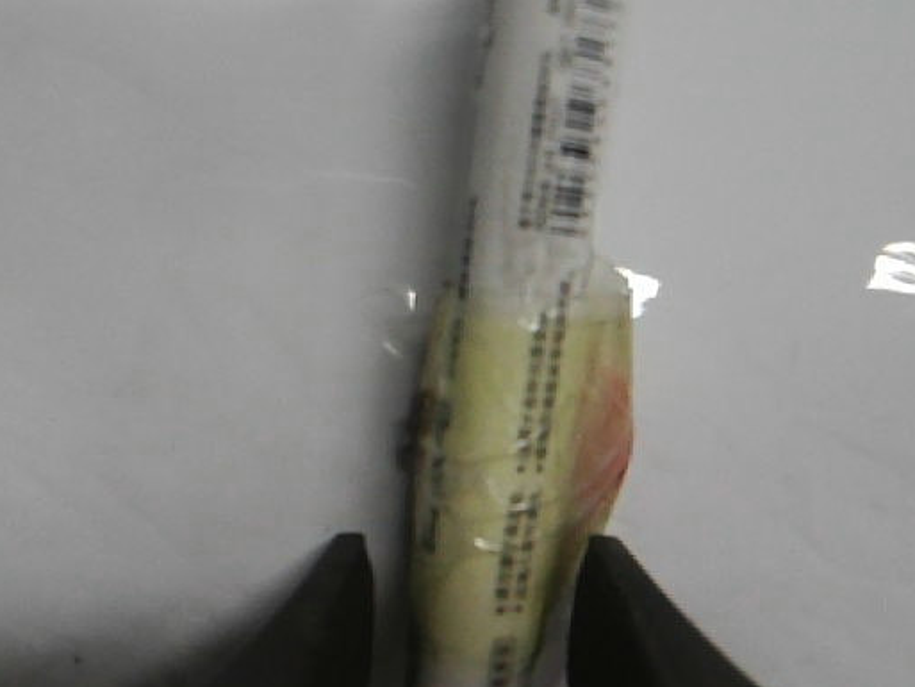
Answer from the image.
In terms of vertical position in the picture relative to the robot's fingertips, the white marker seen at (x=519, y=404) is further up.
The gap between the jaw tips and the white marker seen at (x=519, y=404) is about 3.1 cm.
